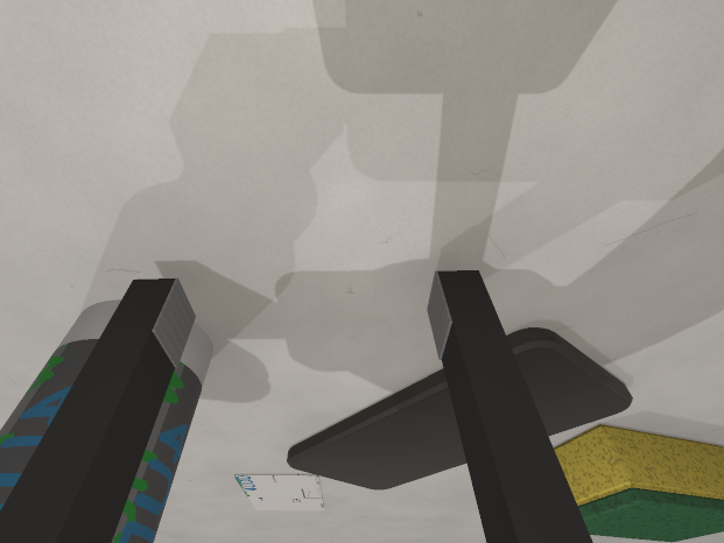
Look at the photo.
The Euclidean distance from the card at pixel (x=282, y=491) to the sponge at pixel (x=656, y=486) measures 0.215 m.
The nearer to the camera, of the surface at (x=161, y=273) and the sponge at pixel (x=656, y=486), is the surface at (x=161, y=273).
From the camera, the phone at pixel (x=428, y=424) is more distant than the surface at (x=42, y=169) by 0.084 m.
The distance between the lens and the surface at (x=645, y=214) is 0.096 m.
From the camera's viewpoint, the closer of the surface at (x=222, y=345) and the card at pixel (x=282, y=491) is the surface at (x=222, y=345).
